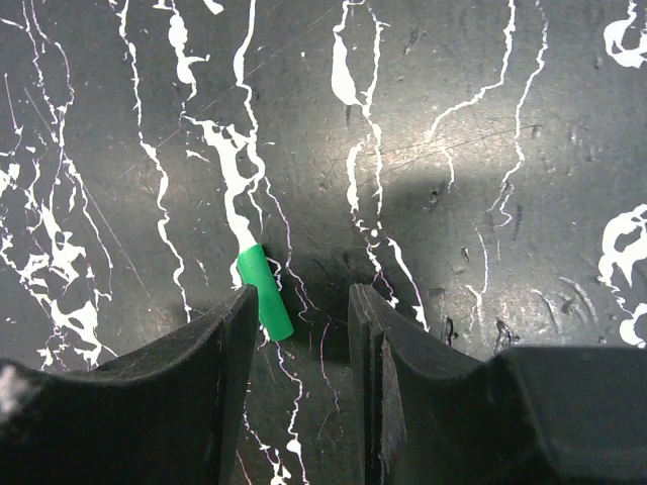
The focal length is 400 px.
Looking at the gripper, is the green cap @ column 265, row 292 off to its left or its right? Left
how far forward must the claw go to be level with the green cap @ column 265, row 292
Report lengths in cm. 1.0 centimetres
